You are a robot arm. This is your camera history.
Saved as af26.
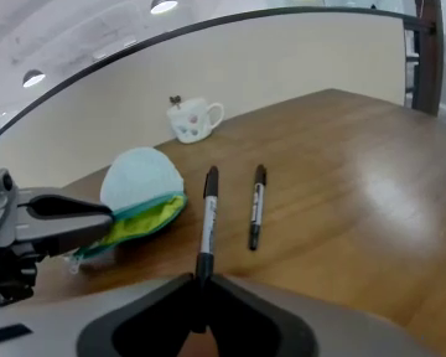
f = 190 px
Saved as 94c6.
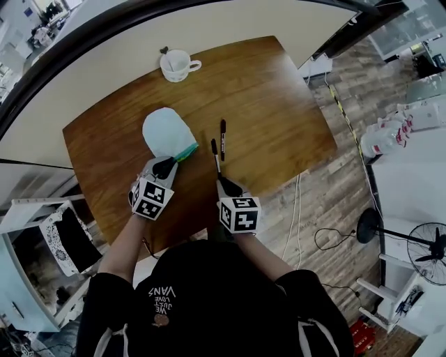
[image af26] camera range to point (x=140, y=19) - 3051 mm
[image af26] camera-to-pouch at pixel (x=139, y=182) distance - 269 mm
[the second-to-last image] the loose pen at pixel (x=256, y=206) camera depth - 216 mm
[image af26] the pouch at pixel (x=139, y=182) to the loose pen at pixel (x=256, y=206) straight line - 178 mm
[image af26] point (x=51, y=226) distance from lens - 130 mm
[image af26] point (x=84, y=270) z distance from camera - 193 mm
